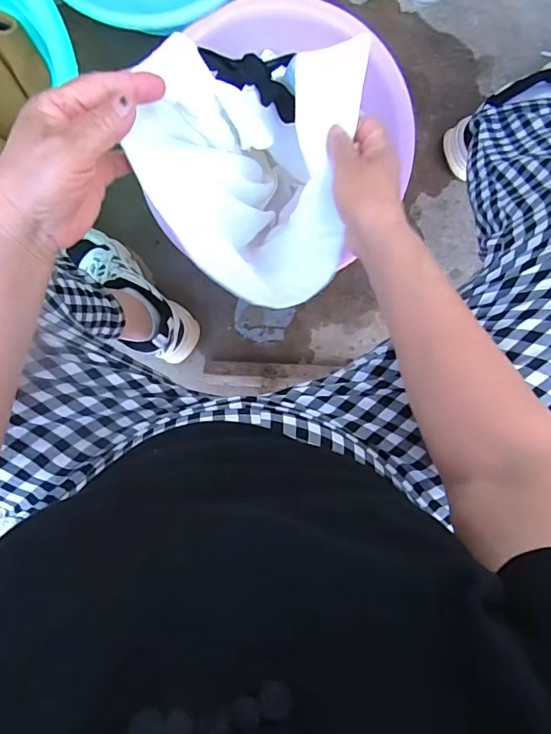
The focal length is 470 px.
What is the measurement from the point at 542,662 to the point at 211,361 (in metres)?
0.608

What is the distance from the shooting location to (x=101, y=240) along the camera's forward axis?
66.9 centimetres

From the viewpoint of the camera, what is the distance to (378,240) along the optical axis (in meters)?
0.352

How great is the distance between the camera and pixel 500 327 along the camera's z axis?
350 millimetres

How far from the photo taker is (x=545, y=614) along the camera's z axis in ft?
0.629

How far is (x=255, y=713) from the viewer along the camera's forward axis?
15.6 centimetres

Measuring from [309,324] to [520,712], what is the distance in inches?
23.66

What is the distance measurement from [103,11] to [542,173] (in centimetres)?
57.4

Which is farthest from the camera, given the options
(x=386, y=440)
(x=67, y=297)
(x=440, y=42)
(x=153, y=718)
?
(x=440, y=42)

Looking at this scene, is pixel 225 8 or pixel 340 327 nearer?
pixel 225 8

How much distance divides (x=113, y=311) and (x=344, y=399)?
0.320 meters

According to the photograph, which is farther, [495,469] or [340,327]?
[340,327]

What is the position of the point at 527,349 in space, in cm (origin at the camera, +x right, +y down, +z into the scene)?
(18.2, -1.3, 33.8)

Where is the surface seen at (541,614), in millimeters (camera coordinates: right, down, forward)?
(109, 101, 191)

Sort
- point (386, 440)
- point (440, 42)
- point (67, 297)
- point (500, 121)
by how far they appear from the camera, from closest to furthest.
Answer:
point (386, 440)
point (67, 297)
point (500, 121)
point (440, 42)

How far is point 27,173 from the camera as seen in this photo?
0.864ft

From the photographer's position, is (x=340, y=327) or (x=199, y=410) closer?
(x=199, y=410)

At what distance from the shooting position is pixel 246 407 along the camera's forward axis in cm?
36.2

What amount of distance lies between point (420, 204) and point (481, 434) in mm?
483

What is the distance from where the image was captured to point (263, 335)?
729 millimetres

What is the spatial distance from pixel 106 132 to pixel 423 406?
10.62 inches

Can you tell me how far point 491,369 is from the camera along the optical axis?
30.3 centimetres

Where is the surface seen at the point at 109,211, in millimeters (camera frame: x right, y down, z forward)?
(-243, -227, 682)
